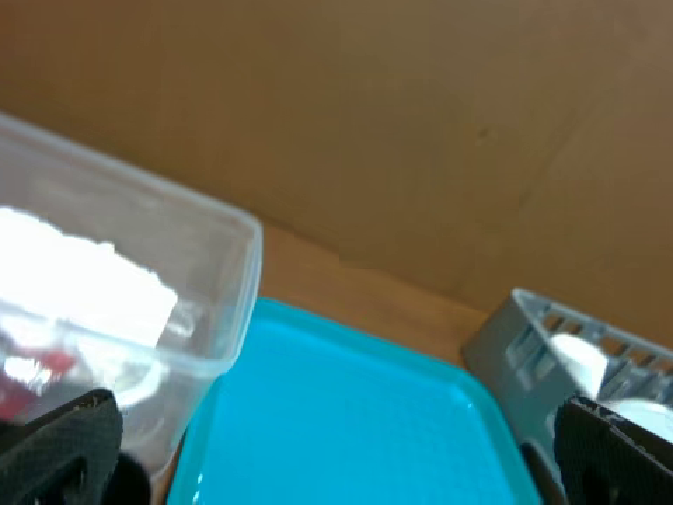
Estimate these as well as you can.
<question>Which lies at a shorter distance from the camera: the plain brown board wall at pixel (452,128) or the spot at (55,209)?</question>
<answer>Should be the spot at (55,209).</answer>
<question>Determine whether the spot at (44,462) or the spot at (232,299) is closer to the camera.</question>
<answer>Going with the spot at (44,462).</answer>
<question>Is the distance from the camera to the spot at (101,138) smaller than the distance from the camera to the spot at (551,271)? (yes/no)</question>
<answer>Yes</answer>
<question>distance the plain brown board wall at pixel (452,128) and the spot at (101,138)
Answer in centimeters.</question>
<answer>About 45.1 cm, straight-line.</answer>
<question>What's the range from the camera to the spot at (572,90)? Answer in centimeters.</question>
<answer>Its depth is about 56.5 cm.</answer>
<question>Tell me how far into the scene the spot at (97,211) sits, measured from the camera. Answer in centimeters.</question>
<answer>36.7 cm, roughly.</answer>
